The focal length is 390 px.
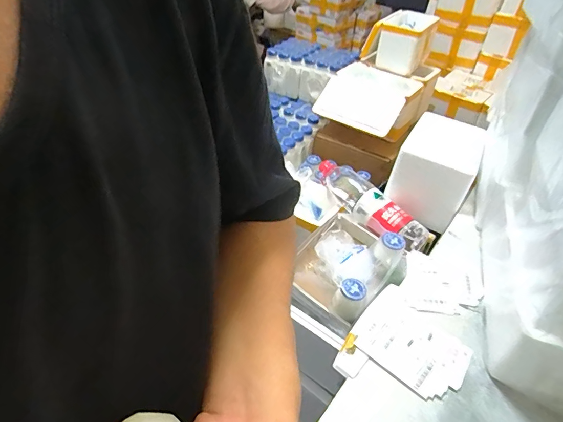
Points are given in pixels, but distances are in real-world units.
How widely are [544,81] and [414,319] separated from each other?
443 millimetres

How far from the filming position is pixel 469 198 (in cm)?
92.4

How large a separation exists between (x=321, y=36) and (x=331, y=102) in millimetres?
1150

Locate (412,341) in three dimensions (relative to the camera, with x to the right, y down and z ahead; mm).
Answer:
(213, 213, 630)

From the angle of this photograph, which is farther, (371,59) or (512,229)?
(371,59)

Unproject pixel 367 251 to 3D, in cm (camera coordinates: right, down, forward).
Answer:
(19.5, 9.2, 87.8)

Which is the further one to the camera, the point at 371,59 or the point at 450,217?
the point at 371,59

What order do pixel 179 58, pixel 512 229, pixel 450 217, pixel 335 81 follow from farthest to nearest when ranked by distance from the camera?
pixel 335 81, pixel 450 217, pixel 512 229, pixel 179 58

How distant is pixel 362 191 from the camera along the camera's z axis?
93.9 centimetres

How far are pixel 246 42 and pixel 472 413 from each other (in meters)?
0.58

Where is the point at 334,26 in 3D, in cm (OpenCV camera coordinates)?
(29.4, -102.4, 214.5)

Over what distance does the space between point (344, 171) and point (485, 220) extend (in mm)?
345

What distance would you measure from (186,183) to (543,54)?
2.199 feet

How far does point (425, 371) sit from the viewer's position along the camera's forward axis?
594 millimetres

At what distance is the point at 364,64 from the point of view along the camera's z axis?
1299mm

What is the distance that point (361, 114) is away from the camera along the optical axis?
45.34 inches

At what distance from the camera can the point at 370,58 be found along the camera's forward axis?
133.1 centimetres

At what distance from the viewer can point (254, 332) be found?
0.26 m

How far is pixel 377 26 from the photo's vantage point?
4.169ft

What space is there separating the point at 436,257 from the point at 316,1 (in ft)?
6.05

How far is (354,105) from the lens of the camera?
1.18 metres

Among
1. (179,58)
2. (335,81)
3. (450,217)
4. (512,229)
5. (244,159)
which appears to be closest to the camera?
(179,58)

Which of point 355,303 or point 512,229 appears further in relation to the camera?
point 355,303
